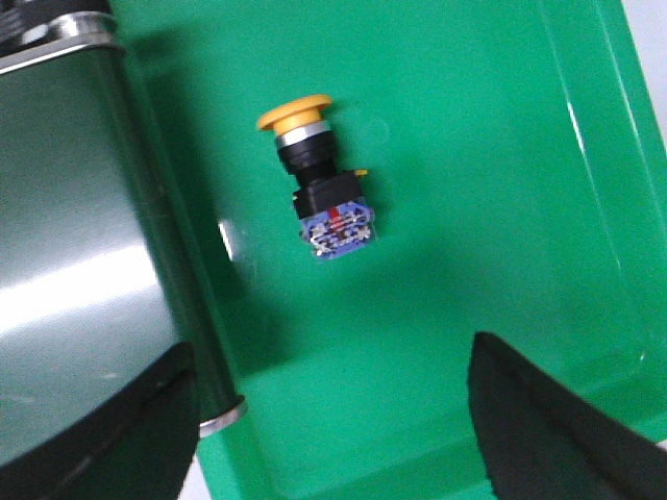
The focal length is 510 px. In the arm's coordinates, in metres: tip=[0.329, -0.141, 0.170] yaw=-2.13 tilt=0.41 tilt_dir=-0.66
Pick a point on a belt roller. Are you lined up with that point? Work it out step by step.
Belt roller: pixel (73, 230)
Spot straight below the gripper: (327, 313)
Offset right in the picture ~ -0.098 m
Offset up in the picture ~ 0.041 m
Picture right, in the arm's axes = (cos(yaw), sin(yaw)) = (cos(-2.13), sin(-2.13)) = (-0.531, -0.848)
Picture up, in the arm's axes = (-sin(yaw), cos(yaw)) = (0.848, -0.531)
Move = offset right * picture right + offset up * picture up = -0.098 * (-0.531, -0.848) + 0.041 * (0.848, -0.531) = (0.087, 0.061) m
New position = tip + move = (0.329, -0.141) + (0.087, 0.061) = (0.416, -0.080) m
Distance to move = sqrt(0.087**2 + 0.061**2) = 0.106 m
Lined up (within 0.02 m)? 0.106 >= 0.02, so no
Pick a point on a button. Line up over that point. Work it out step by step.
Button: pixel (315, 177)
Spot straight below the gripper: (327, 313)
Offset right in the picture ~ -0.006 m
Offset up in the picture ~ 0.067 m
Picture right, in the arm's axes = (cos(yaw), sin(yaw)) = (cos(-2.13), sin(-2.13)) = (-0.531, -0.848)
Picture up, in the arm's axes = (-sin(yaw), cos(yaw)) = (0.848, -0.531)
Move = offset right * picture right + offset up * picture up = -0.006 * (-0.531, -0.848) + 0.067 * (0.848, -0.531) = (0.060, -0.030) m
New position = tip + move = (0.329, -0.141) + (0.060, -0.030) = (0.389, -0.171) m
Distance to move = sqrt(0.060**2 + (-0.030)**2) = 0.067 m
Lined up before the move (within 0.02 m)? 0.067 >= 0.02, so no
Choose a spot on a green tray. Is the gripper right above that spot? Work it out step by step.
Green tray: pixel (500, 156)
Spot straight below the gripper: (327, 313)
Offset right in the picture ~ 0.095 m
Offset up in the picture ~ 0.082 m
Picture right, in the arm's axes = (cos(yaw), sin(yaw)) = (cos(-2.13), sin(-2.13)) = (-0.531, -0.848)
Picture up, in the arm's axes = (-sin(yaw), cos(yaw)) = (0.848, -0.531)
Move = offset right * picture right + offset up * picture up = 0.095 * (-0.531, -0.848) + 0.082 * (0.848, -0.531) = (0.019, -0.124) m
New position = tip + move = (0.329, -0.141) + (0.019, -0.124) = (0.348, -0.265) m
Distance to move = sqrt(0.019**2 + (-0.124)**2) = 0.125 m
Lined up (within 0.02 m)? 0.125 >= 0.02, so no
